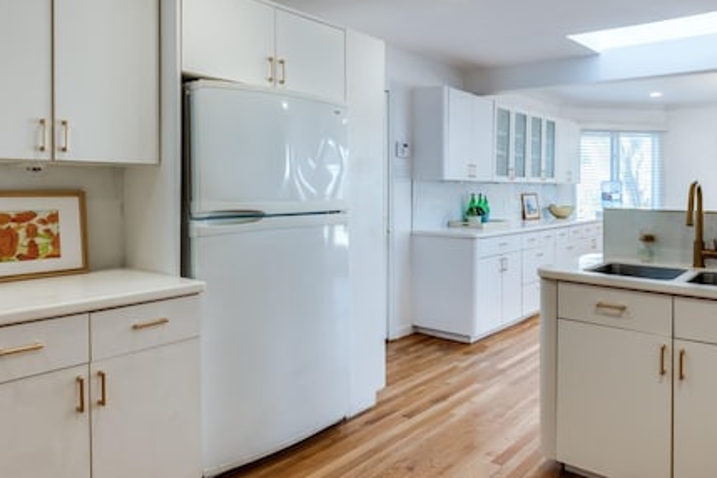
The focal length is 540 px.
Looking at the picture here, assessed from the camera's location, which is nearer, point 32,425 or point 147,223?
point 32,425

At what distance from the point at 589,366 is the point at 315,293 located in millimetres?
1307

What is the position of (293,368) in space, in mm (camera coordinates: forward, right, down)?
(2631, -291, 598)

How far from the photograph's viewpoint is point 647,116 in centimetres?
667

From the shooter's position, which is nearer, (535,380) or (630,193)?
(535,380)

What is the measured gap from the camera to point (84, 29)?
2085mm

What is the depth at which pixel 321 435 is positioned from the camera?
2851 mm

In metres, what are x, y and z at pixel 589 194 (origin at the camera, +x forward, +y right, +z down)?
(6.87, 3.10, -0.59)

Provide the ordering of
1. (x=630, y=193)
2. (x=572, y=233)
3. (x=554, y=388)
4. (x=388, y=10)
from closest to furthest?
1. (x=554, y=388)
2. (x=388, y=10)
3. (x=572, y=233)
4. (x=630, y=193)

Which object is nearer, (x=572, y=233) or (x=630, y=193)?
(x=572, y=233)

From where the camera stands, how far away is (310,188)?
2621 millimetres

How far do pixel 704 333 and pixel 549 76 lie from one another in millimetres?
3080

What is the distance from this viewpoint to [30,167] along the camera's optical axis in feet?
7.60

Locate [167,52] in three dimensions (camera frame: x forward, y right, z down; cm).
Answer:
(225, -77, -77)

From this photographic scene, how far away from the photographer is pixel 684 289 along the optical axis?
1936 millimetres

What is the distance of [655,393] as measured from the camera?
205 centimetres

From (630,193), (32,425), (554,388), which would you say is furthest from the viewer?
(630,193)

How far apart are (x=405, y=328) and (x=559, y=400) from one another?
2288 millimetres

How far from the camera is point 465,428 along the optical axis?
2.86 metres

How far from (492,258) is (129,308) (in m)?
3.04

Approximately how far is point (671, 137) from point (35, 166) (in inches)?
278

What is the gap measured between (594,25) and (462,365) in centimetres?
253

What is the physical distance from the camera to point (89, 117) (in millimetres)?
2136
